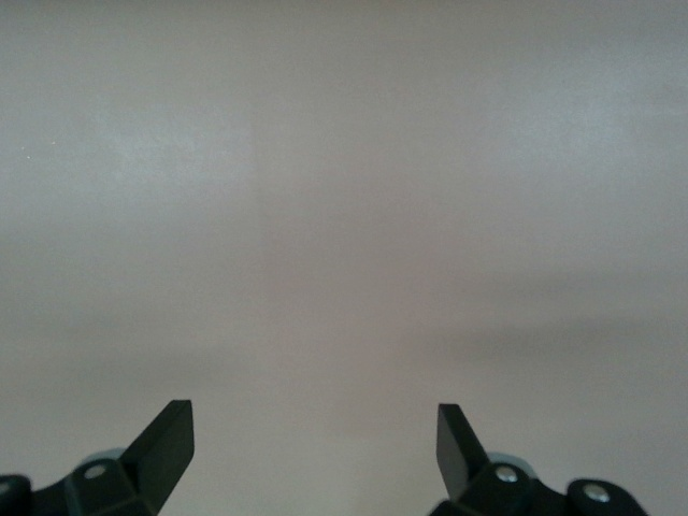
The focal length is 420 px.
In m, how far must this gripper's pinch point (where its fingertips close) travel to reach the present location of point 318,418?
0.44

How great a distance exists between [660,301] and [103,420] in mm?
770

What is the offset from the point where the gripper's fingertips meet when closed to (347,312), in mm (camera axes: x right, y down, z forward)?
(12, 9, 385)

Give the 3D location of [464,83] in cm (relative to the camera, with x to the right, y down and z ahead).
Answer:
(14.5, -21.6, 50.7)

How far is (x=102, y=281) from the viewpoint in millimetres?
555

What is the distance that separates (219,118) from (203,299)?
235 millimetres

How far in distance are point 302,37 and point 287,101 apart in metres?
0.08

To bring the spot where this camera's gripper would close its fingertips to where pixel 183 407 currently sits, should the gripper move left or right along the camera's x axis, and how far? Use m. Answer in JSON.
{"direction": "left", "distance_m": 0.046}

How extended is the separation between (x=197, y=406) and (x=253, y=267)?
0.703ft

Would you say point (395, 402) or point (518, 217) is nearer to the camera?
point (518, 217)

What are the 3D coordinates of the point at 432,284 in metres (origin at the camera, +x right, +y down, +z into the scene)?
(0.112, 0.032, 0.540)

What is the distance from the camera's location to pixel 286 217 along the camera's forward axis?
0.54 m

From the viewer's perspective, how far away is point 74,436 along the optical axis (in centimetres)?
58.6

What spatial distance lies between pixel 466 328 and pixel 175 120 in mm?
459

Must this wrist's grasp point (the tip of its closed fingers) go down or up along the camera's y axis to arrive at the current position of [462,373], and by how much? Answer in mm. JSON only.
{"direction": "down", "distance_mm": 92}

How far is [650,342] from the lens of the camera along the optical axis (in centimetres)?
54.0

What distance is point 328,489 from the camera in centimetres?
58.5

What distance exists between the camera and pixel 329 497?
1.923 feet

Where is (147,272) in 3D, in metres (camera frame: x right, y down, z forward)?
(-0.265, 0.017, 0.551)

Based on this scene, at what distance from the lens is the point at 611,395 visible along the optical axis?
551 millimetres

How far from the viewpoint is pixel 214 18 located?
0.51m

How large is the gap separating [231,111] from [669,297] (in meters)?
0.61

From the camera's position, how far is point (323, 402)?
1.860 feet

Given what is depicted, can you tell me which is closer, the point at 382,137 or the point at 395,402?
the point at 382,137
